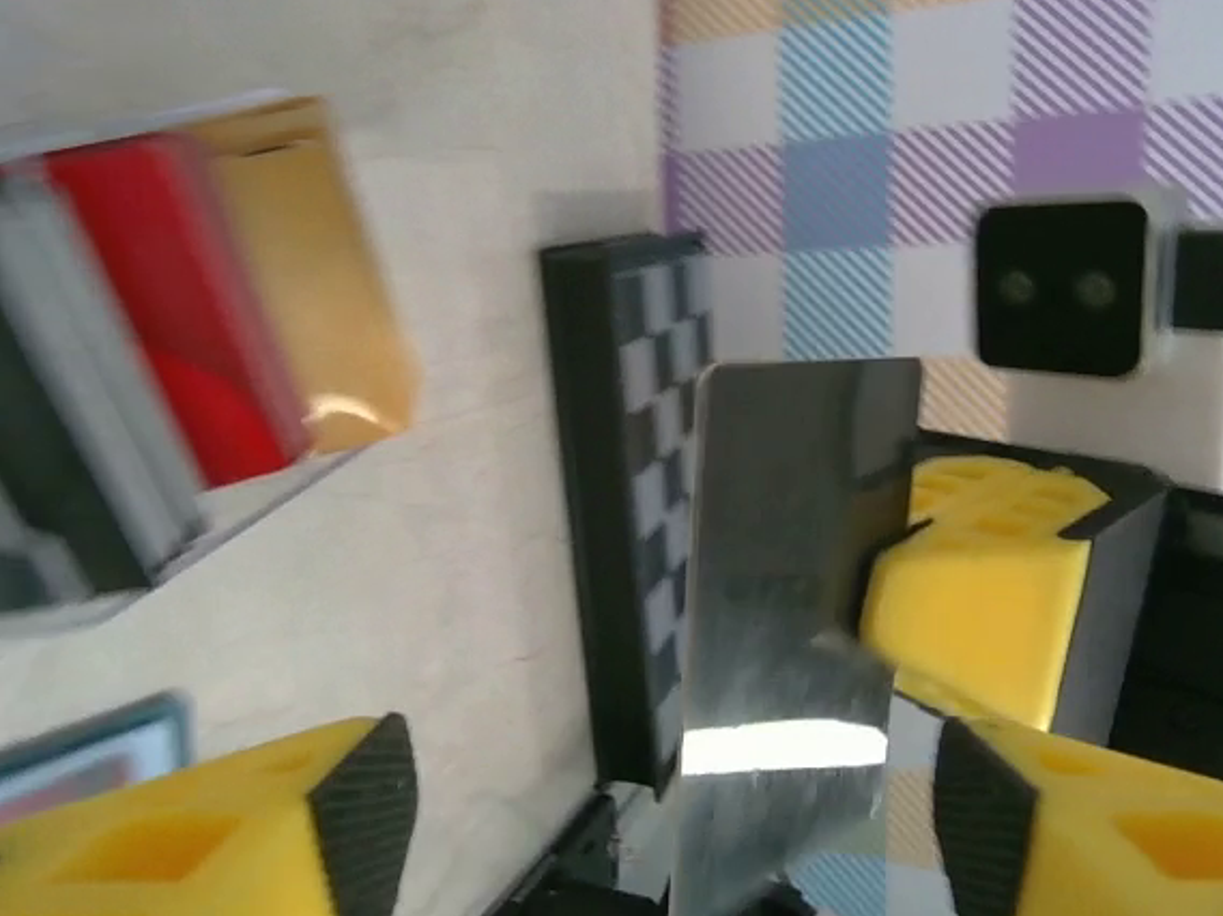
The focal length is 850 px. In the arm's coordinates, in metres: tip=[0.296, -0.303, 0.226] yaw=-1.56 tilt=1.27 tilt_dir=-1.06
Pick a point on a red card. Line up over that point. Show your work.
Red card: at (153, 280)
Going straight down, the gripper lands: left of the image
Error right in the image ≈ 0.057 m
Error up in the image ≈ 0.077 m
Image right, in the arm's axes = (cos(yaw), sin(yaw)) = (cos(-1.56), sin(-1.56)) = (0.011, -1.000)
Image up, in the arm's axes = (-sin(yaw), cos(yaw)) = (1.000, 0.011)
Move = error right × image right + error up × image up = 0.057 × (0.011, -1.000) + 0.077 × (1.000, 0.011) = (0.078, -0.056) m
New position = tip + move = (0.296, -0.303) + (0.078, -0.056) = (0.374, -0.359) m
Distance to move = √(0.078² + (-0.056)²) = 0.096 m
Lined up to begin with (within 0.02 m)? 0.096 ≥ 0.02, so no
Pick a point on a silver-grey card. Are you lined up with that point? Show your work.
Silver-grey card: at (798, 573)
Going straight down, the gripper lands: left of the image
Error right in the image ≈ 0.042 m
Error up in the image ≈ 0.016 m
Image right, in the arm's axes = (cos(yaw), sin(yaw)) = (cos(-1.56), sin(-1.56)) = (0.011, -1.000)
Image up, in the arm's axes = (-sin(yaw), cos(yaw)) = (1.000, 0.011)
Move = error right × image right + error up × image up = 0.042 × (0.011, -1.000) + 0.016 × (1.000, 0.011) = (0.016, -0.042) m
New position = tip + move = (0.296, -0.303) + (0.016, -0.042) = (0.312, -0.345) m
Distance to move = √(0.016² + (-0.042)²) = 0.045 m
Lined up (within 0.02 m)? 0.045 ≥ 0.02, so no
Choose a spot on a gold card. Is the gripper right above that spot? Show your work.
Gold card: at (317, 272)
Going straight down, the gripper lands: left of the image
Error right in the image ≈ 0.094 m
Error up in the image ≈ 0.086 m
Image right, in the arm's axes = (cos(yaw), sin(yaw)) = (cos(-1.56), sin(-1.56)) = (0.011, -1.000)
Image up, in the arm's axes = (-sin(yaw), cos(yaw)) = (1.000, 0.011)
Move = error right × image right + error up × image up = 0.094 × (0.011, -1.000) + 0.086 × (1.000, 0.011) = (0.087, -0.093) m
New position = tip + move = (0.296, -0.303) + (0.087, -0.093) = (0.383, -0.396) m
Distance to move = √(0.087² + (-0.093)²) = 0.127 m
Lined up (within 0.02 m)? 0.127 ≥ 0.02, so no
